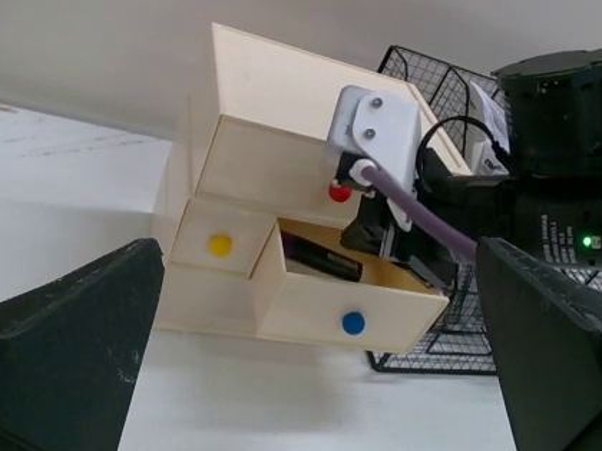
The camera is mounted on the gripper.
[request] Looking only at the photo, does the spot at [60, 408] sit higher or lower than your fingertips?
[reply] lower
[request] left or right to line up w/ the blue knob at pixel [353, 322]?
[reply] right
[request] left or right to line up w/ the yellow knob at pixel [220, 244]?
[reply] left
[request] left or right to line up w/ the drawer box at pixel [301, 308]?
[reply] left
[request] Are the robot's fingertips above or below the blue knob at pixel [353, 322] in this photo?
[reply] above
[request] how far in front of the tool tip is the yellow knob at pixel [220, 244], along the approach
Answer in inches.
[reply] around 7.0 inches
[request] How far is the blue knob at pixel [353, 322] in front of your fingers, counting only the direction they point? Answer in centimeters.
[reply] around 12.2 centimeters
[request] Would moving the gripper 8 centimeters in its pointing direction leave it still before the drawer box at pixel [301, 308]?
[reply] yes
